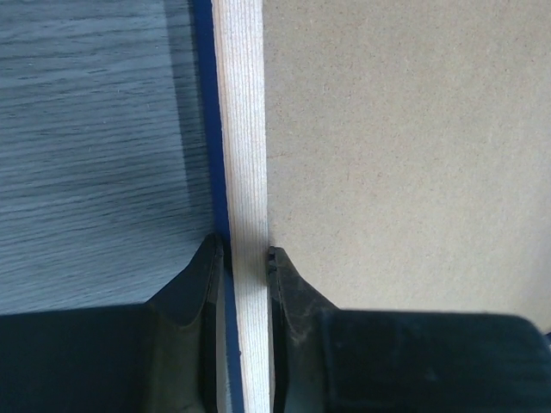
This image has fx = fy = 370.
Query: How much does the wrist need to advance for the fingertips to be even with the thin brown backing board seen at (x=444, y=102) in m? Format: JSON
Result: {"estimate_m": 0.060}
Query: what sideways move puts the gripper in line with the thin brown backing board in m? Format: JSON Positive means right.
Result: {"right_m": 0.087}
